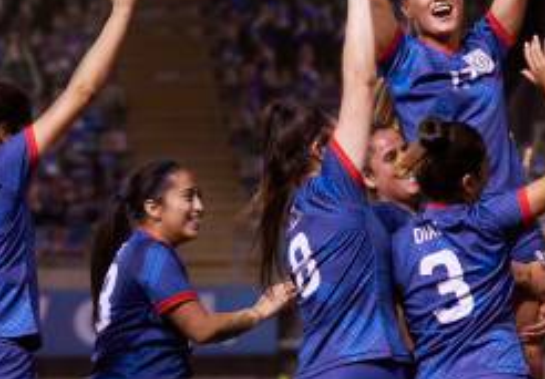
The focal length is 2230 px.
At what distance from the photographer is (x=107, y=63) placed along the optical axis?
6.97m

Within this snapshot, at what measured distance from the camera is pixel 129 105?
1202 inches

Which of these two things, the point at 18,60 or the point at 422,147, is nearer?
the point at 422,147

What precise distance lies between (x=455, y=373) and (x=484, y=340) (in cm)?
14

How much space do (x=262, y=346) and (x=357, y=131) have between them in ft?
63.5

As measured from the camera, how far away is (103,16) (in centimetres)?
2943

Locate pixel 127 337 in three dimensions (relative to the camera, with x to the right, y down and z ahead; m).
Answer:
(-0.50, 0.51, 7.67)

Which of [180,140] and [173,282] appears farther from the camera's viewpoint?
[180,140]

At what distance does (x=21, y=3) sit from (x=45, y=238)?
4.66 m

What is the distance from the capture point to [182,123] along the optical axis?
30.1 m

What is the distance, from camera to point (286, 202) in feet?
25.4

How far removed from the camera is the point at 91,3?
30301mm

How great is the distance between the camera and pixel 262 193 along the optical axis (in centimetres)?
772

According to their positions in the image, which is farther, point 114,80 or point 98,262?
point 114,80

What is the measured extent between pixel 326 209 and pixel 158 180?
0.79 m

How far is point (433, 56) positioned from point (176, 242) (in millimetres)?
1112

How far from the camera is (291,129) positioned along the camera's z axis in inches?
305

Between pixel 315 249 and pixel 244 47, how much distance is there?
2358 cm

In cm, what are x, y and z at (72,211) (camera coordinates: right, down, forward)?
(-242, 27, 2723)

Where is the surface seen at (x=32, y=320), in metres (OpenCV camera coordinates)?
(-0.76, 0.42, 7.12)

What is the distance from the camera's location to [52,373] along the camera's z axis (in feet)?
87.0
